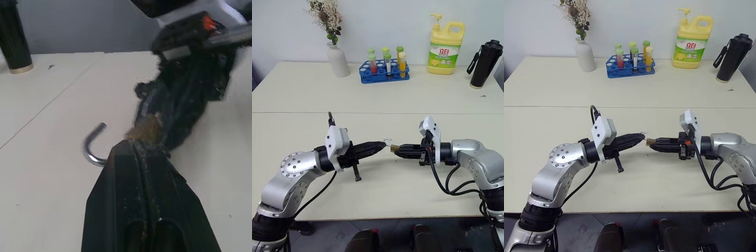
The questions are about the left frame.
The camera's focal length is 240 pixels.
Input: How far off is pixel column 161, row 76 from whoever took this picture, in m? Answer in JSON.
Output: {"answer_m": 0.179}
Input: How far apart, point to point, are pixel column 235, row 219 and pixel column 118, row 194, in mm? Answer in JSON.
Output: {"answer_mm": 168}
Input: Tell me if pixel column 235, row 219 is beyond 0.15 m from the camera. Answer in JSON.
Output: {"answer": true}
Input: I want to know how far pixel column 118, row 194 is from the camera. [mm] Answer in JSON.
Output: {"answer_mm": 65}
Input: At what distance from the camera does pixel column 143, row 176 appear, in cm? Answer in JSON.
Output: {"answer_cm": 7.0}
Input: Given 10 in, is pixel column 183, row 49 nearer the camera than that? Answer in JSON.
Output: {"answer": true}
